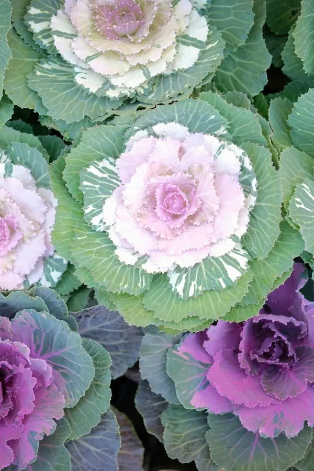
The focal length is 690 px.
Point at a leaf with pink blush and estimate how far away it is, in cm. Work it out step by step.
Position in the image: (56, 351)
Edge pixels: (23, 311), (86, 389)
Size in the image = √((86 − 23)² + (389 − 311)²) = 100 px
Actual size ≈ 11.8 cm
Depth = focal length × actual size ÷ size in the image = 690 × 11.8 ÷ 100 = 81.4 cm
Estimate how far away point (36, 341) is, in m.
0.821
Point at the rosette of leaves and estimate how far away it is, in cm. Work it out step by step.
Position in the image: (170, 206)
Edge pixels: (53, 186), (302, 244)
Size in the image = √((302 − 53)² + (244 − 186)²) = 256 px
Actual size ≈ 29.0 cm
Depth = focal length × actual size ÷ size in the image = 690 × 29.0 ÷ 256 = 78.2 cm
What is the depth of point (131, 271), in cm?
79.5
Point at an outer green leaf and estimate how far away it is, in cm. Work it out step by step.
Position in the image: (263, 204)
Edge pixels: (262, 257), (264, 148)
Size in the image = √((264 − 262)² + (257 − 148)²) = 109 px
Actual size ≈ 12.1 cm
Depth = focal length × actual size ÷ size in the image = 690 × 12.1 ÷ 109 = 76.6 cm
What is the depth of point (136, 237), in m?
0.770
